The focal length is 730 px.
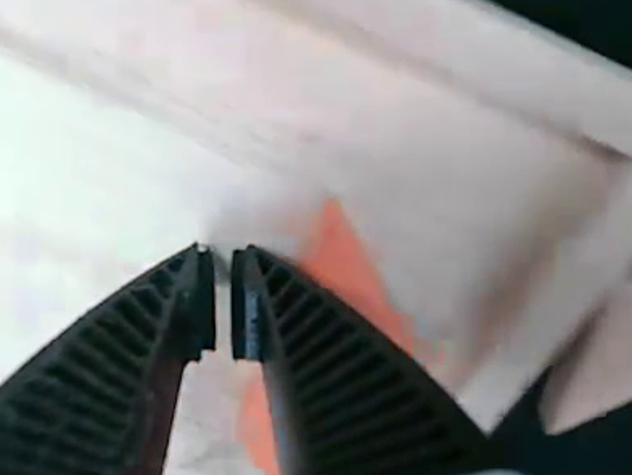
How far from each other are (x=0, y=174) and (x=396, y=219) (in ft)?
0.214

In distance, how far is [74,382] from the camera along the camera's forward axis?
0.316 ft

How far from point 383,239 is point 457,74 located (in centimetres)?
3.2

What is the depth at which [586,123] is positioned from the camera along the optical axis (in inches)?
4.25

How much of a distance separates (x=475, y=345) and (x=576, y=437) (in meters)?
0.033

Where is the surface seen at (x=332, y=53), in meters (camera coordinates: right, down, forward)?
(0.002, -0.027, 0.107)

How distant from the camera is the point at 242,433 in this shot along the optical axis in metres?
0.147

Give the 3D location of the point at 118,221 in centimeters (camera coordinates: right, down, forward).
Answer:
(-3.3, -0.3, 12.1)

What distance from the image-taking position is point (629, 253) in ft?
0.394

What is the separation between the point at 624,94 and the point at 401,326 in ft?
0.176

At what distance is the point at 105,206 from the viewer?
0.119m

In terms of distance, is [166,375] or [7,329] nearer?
[166,375]

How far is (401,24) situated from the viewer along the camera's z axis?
99 mm

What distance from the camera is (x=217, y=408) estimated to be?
0.144 m

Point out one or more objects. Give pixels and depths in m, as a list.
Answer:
- tray floor (65, 203): 0.119 m

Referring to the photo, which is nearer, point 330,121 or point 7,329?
point 330,121

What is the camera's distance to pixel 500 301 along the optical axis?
0.427 feet

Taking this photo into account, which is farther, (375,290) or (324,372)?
(375,290)
